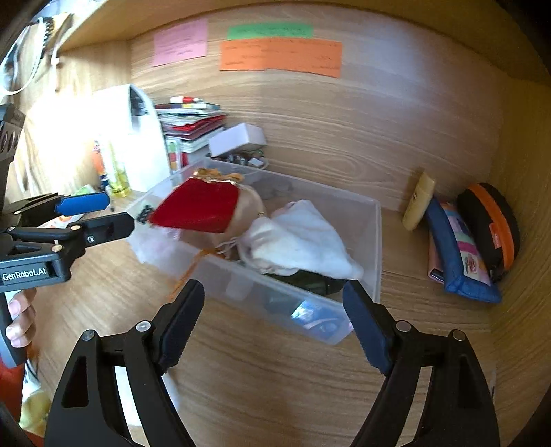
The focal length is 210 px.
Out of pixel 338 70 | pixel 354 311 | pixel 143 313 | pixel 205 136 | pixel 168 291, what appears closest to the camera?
pixel 354 311

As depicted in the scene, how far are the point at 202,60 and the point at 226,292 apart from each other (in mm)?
398

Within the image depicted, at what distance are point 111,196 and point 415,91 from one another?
23.05 inches

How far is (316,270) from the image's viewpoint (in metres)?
0.163

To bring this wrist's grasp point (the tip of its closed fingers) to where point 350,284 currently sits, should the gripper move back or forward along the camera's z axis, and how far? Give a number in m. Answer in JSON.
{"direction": "back", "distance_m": 0.031}

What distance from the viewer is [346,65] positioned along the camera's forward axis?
0.782 feet

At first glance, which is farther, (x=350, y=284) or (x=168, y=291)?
(x=168, y=291)

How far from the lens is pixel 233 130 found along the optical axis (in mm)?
296

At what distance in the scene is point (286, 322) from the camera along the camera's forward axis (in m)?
0.178

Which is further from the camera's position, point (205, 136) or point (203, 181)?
point (205, 136)

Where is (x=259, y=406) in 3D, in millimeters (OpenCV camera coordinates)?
(-11, 147, 127)

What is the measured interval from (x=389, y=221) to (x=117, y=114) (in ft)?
1.583

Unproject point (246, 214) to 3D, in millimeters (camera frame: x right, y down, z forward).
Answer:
(-28, -14, 226)

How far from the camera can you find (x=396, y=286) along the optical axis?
0.228 m

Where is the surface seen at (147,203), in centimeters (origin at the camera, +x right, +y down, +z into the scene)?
(-14.0, -2.8, 20.7)

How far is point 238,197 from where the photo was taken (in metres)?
0.206

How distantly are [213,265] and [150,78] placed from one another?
0.467m

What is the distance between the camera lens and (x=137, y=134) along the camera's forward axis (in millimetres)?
277

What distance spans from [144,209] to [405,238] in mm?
372

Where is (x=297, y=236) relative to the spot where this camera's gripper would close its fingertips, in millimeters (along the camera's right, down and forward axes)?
(18, -30, 39)

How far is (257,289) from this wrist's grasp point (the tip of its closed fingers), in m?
0.030

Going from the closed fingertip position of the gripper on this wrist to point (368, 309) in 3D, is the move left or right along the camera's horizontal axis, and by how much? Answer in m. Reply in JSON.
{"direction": "right", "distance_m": 0.039}

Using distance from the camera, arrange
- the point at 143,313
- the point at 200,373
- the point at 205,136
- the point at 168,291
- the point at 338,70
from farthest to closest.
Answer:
the point at 205,136, the point at 338,70, the point at 168,291, the point at 143,313, the point at 200,373

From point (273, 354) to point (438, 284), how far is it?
245mm

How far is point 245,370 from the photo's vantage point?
0.505 ft

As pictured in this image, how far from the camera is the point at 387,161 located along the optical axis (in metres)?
0.310

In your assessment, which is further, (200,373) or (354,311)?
(200,373)
